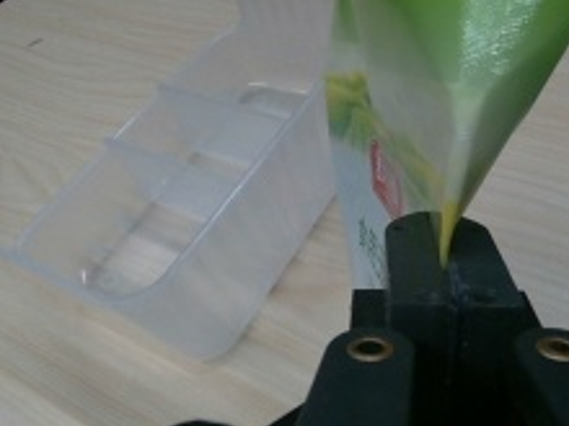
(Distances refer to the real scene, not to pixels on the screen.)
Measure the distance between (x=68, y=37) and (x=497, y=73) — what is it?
1.890 feet

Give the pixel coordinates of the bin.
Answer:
(184,225)

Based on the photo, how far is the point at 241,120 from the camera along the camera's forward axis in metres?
0.380

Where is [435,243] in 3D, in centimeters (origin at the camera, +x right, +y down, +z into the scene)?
(2.6, 0.5, 9.4)

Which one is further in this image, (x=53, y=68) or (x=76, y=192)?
(x=53, y=68)

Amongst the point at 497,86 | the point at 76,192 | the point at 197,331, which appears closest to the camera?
the point at 497,86

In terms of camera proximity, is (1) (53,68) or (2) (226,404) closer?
(2) (226,404)

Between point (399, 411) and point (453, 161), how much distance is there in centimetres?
4.6

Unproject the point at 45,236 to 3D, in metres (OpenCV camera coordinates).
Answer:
(-0.137, 0.014, 0.355)

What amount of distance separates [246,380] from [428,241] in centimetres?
22.9

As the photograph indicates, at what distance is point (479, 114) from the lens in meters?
0.086

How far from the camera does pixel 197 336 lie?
290 millimetres

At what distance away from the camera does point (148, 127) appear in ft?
1.289

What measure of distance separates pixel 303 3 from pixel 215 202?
142 mm

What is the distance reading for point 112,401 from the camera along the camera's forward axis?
32.3 centimetres

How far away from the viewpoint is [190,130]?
40.5cm

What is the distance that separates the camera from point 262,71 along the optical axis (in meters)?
0.447

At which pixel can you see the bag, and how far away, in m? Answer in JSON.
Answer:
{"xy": [456, 58], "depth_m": 0.085}

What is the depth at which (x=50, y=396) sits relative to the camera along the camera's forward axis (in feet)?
1.108
